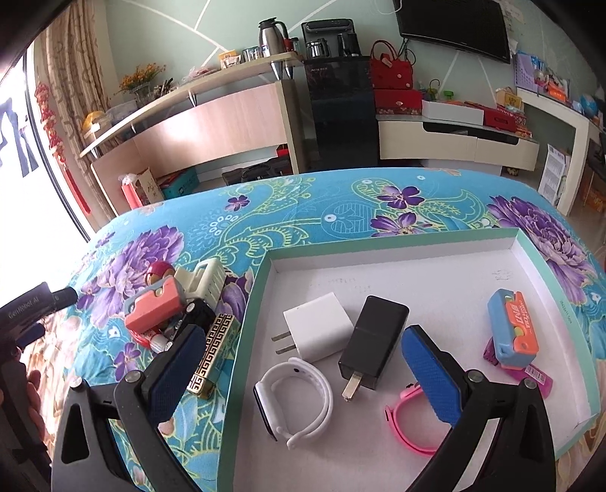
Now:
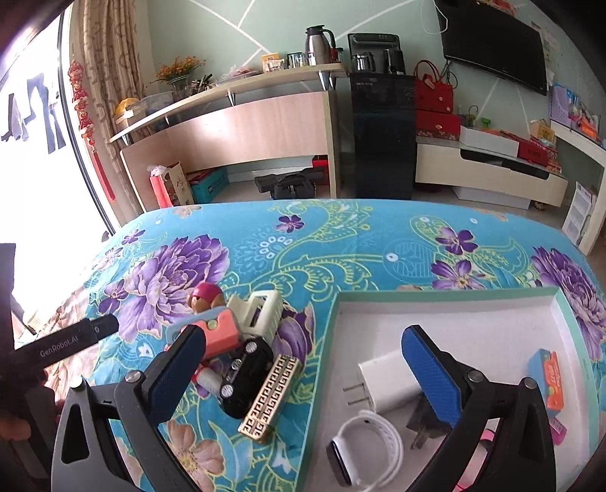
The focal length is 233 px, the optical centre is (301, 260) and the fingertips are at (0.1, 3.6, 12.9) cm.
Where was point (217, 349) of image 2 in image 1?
[161, 312]
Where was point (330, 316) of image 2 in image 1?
[258, 272]
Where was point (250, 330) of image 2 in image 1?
[192, 294]
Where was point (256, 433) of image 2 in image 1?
[195, 387]
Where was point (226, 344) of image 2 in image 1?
[169, 307]
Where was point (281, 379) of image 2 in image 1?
[218, 335]
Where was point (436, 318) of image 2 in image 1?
[372, 266]
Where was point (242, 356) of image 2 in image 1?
[183, 316]
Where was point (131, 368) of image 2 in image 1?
[103, 349]
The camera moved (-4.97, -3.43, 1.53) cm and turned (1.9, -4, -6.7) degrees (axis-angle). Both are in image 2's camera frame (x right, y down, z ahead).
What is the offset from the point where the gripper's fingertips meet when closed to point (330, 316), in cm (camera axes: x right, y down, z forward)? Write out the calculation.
Match in image 1: (258, 272)
Lens distortion: small
Without the rotation = (258, 272) rotated by (-1.9, 4, 6.7) degrees = (273, 275)
Disparity in x = 273 - 330 = -57 px
Pixels from centre = 273 - 301 = -28 px
Depth = (focal length · move right - pixels from centre · move ahead) / disparity = (233 · (-4.97) - (-28) · 1.53) / (-57) = (-1158.01 - (-42.84)) / (-57) = -1115.17 / (-57) = 19.6 cm
Right of the camera ≈ 2.5 cm
Down from the camera ≈ 4.9 cm
Offset = (right, down, depth) - fingertips = (2.5, 4.9, 19.6) - (0.1, 3.6, 12.9) = (2.4, 1.3, 6.7) cm
Would closing now pinch that exact spot? no
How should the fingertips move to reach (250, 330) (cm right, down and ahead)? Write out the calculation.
Match in image 1: (192, 294)
Lens distortion: too large to triangulate
Depth ≈ 19.8 cm
Right of the camera ≈ -4.6 cm
Down from the camera ≈ 6.3 cm
Offset = (right, down, depth) - fingertips = (-4.6, 6.3, 19.8) - (0.1, 3.6, 12.9) = (-4.7, 2.7, 6.9) cm
Would closing now pinch that exact spot? no
